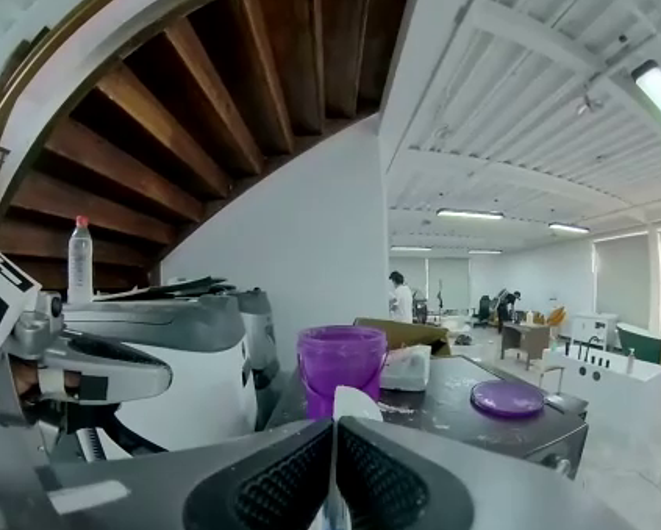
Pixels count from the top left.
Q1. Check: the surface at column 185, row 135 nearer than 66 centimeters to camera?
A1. no

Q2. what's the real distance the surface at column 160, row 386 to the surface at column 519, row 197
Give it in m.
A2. about 4.522 meters

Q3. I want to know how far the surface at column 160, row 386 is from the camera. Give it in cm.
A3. about 15.5 centimeters

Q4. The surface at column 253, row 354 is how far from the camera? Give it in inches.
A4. about 43.5 inches

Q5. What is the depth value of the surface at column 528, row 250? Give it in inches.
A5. about 160.1 inches

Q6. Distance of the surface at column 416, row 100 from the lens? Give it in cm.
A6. about 142.2 centimeters

